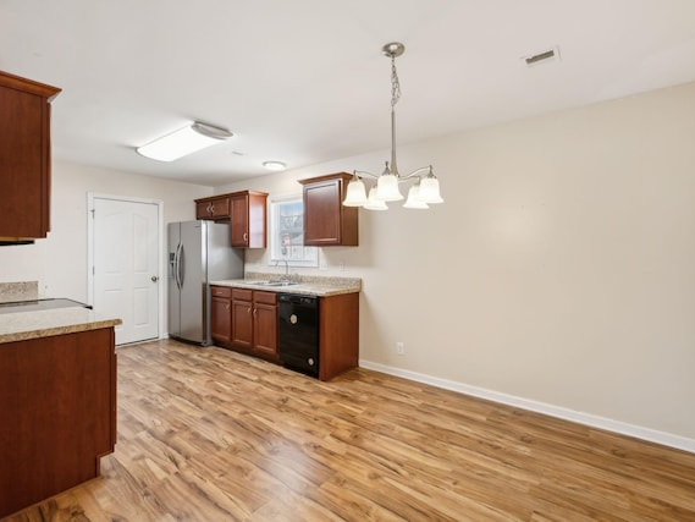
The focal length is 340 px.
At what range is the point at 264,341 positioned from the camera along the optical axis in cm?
409

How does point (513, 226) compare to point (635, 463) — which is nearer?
point (635, 463)

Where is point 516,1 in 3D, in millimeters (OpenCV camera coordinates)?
(775, -1190, 1571)

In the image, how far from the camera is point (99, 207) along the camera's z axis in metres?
4.52

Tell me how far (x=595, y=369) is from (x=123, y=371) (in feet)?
14.6

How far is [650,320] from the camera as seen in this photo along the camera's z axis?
2394 mm

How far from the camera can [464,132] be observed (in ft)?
10.5

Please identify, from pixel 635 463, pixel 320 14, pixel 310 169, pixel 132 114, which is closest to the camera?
pixel 320 14

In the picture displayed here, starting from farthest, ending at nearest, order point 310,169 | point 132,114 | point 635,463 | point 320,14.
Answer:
point 310,169
point 132,114
point 635,463
point 320,14

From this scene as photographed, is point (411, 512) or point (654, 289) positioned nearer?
point (411, 512)

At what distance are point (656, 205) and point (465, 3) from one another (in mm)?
1963

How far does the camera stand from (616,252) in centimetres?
250

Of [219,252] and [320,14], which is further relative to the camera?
[219,252]

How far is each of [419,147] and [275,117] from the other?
146cm

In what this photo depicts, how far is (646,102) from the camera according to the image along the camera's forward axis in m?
2.40

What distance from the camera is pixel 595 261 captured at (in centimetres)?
257

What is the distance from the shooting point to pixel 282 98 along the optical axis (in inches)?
99.2

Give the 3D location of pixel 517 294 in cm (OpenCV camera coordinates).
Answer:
(145, 28, 293)

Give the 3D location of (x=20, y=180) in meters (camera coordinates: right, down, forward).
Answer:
(-1.65, -0.41, 1.74)

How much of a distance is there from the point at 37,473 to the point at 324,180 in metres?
3.21

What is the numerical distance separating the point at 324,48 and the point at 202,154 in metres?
2.50

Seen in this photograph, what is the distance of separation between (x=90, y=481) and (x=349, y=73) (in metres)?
2.86

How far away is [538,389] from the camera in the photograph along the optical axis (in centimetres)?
284
